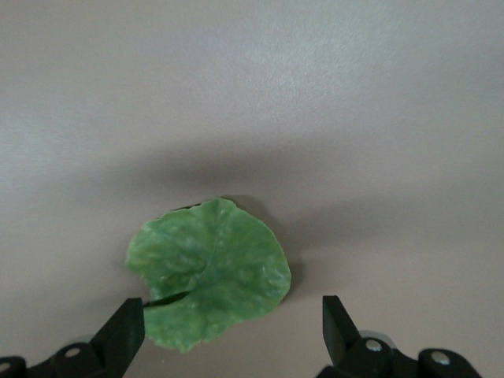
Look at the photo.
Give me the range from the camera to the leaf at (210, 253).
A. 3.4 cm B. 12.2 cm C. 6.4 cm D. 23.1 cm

D

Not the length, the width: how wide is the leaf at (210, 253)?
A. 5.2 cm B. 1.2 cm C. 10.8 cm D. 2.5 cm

C

